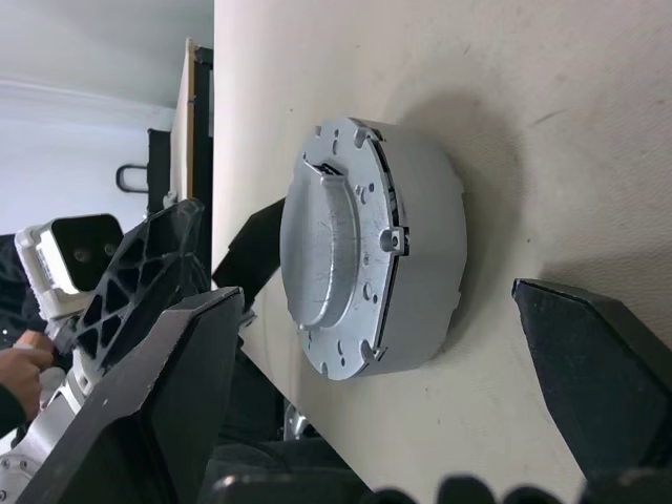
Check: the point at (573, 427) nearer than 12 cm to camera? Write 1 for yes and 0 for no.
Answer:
1
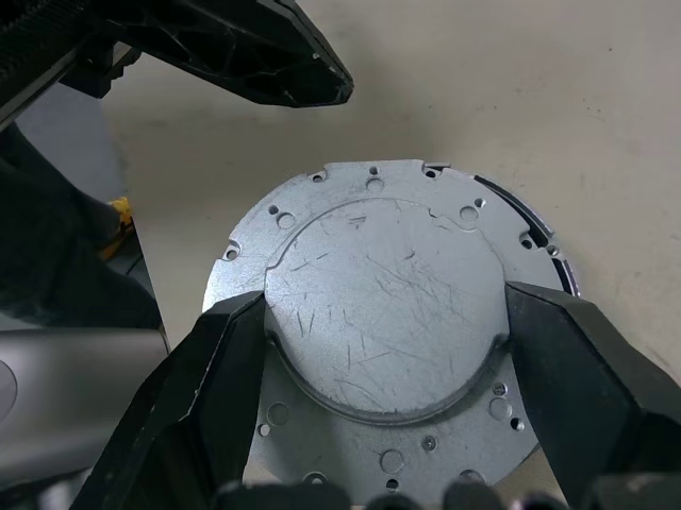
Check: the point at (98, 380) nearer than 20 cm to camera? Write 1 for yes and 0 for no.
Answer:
0
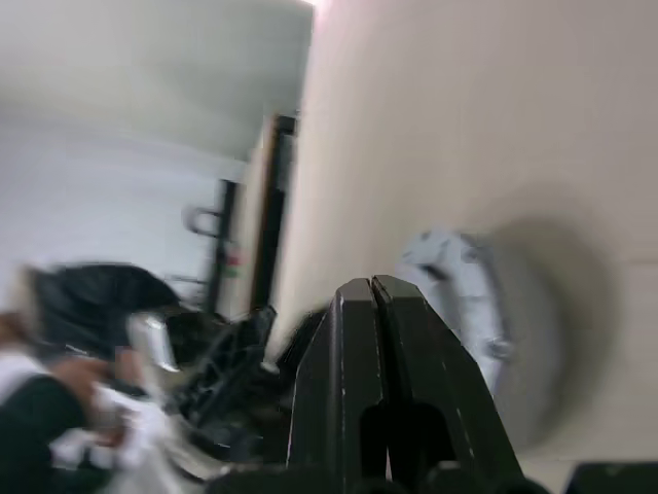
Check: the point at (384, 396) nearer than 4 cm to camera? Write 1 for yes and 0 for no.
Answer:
0
